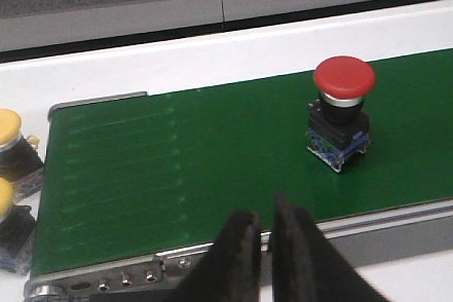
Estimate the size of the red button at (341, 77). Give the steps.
Real span: about 3.7 cm
Opposite edges: (313, 77), (374, 77)
Span in the image = 374 - 313 = 61 px
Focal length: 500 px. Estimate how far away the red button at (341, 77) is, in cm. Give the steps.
Distance = focal length * real span / span in the image = 500 * 3.7 / 61 = 30.3 cm
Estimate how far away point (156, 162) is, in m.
0.37
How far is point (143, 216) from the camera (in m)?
0.34
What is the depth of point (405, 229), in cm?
35.2
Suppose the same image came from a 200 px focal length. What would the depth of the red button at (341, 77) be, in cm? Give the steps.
Distance = focal length * real span / span in the image = 200 * 3.7 / 61 = 12.1 cm
